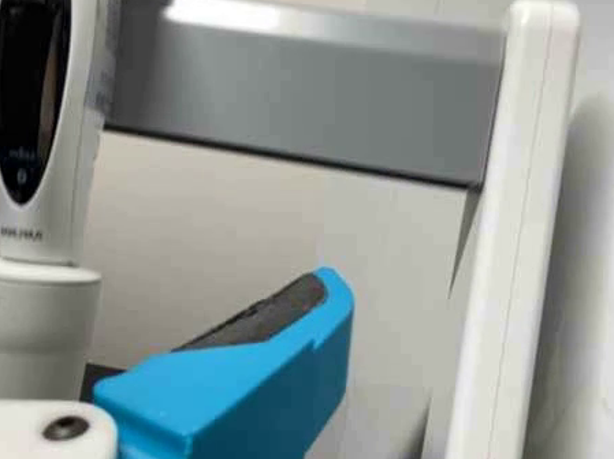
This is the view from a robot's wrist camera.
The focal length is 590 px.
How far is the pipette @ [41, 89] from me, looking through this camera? Approximately 0.164 metres.
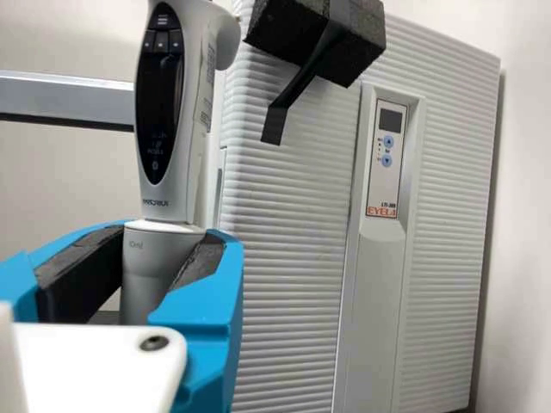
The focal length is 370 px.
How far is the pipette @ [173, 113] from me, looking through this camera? Approximately 0.118 metres.
